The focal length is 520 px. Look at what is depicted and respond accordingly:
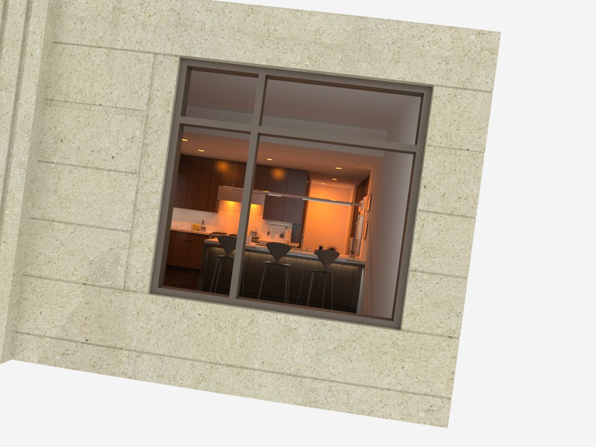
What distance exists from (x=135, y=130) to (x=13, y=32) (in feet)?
4.58

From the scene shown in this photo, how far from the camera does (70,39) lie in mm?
4788

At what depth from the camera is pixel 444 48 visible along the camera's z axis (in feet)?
14.9

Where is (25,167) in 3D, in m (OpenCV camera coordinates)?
(-2.46, -0.51, 4.66)

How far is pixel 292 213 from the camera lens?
11583 mm

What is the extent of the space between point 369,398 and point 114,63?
3821 mm

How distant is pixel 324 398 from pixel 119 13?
13.0ft

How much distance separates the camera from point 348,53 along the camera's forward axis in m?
4.60

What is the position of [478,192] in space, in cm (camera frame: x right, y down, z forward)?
(159, -27, 454)

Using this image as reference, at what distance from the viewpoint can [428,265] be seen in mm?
4560

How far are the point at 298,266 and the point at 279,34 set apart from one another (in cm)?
491

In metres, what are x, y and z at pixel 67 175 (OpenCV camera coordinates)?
(-2.14, -0.44, 4.78)

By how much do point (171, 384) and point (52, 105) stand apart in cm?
281

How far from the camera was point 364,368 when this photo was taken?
4.58 metres

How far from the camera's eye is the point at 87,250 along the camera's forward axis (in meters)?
4.76

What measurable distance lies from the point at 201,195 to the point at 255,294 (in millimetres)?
3538

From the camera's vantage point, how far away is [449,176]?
455cm

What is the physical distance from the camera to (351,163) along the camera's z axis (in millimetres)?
9262
